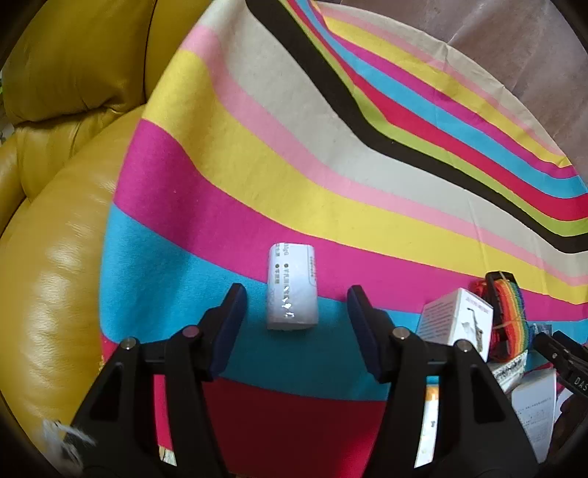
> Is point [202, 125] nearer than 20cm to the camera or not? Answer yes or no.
Yes
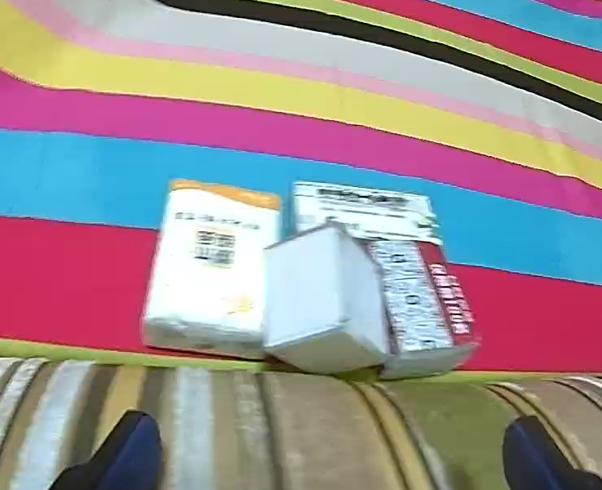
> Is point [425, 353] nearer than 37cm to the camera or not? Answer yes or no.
Yes
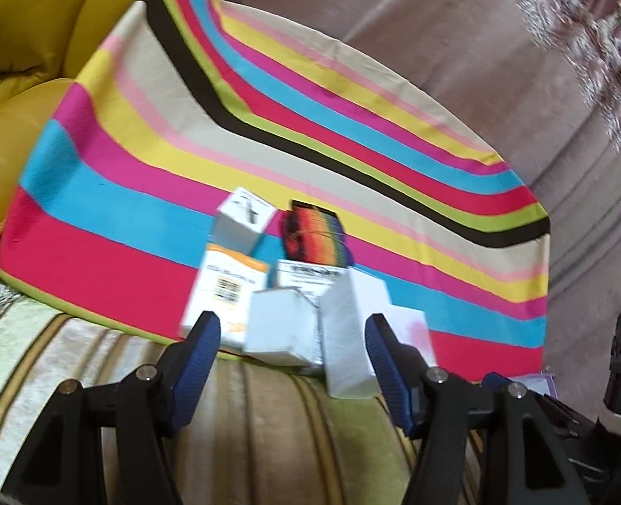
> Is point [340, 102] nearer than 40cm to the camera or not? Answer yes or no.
No
